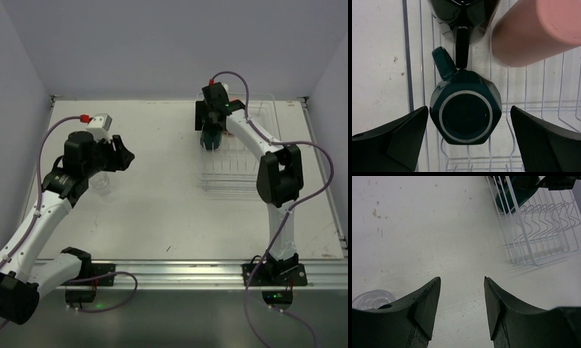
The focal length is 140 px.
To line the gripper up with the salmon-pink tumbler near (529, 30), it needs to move 52 millimetres right.
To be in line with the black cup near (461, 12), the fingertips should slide 6 millimetres left.
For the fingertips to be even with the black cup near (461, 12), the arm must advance 49 millimetres.
